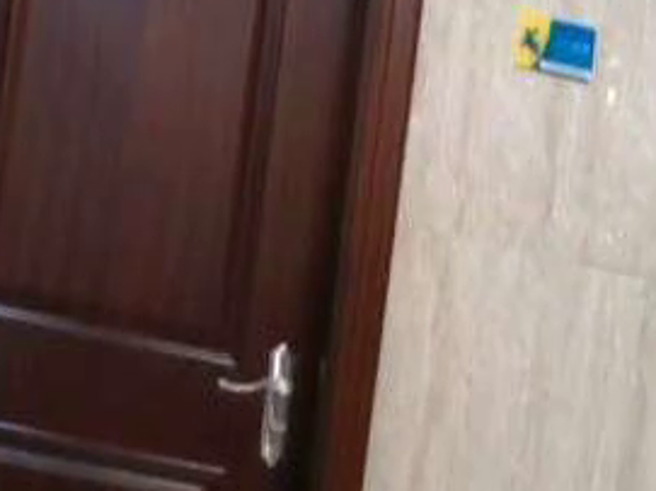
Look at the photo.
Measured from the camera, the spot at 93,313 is 3.9 feet away.
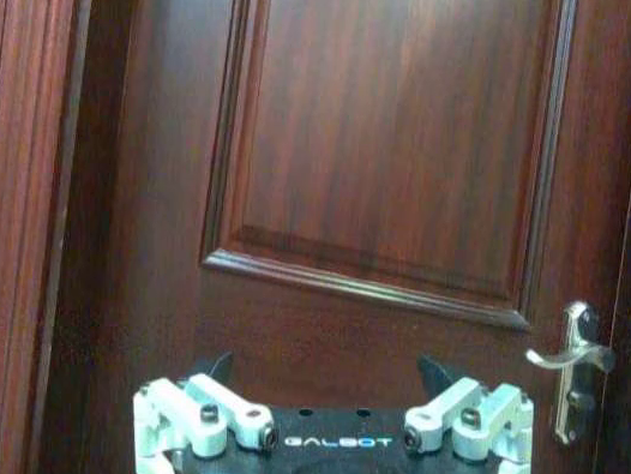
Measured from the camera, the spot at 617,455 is 1.7 feet away.
